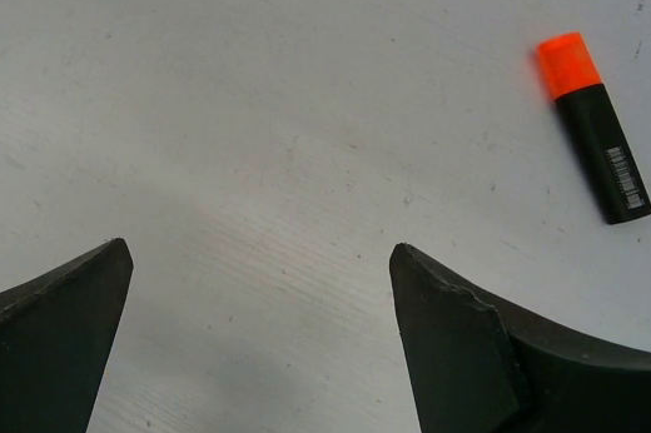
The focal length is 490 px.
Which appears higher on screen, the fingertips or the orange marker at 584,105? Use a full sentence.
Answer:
The orange marker at 584,105 is higher in the picture.
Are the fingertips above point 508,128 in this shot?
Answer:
No.
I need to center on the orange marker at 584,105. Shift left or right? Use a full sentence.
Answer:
Compared with the jaws, the orange marker at 584,105 is off to the right.
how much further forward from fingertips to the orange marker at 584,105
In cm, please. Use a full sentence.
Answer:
The gripper's remaining advance to be level with the orange marker at 584,105 is 12.0 cm.
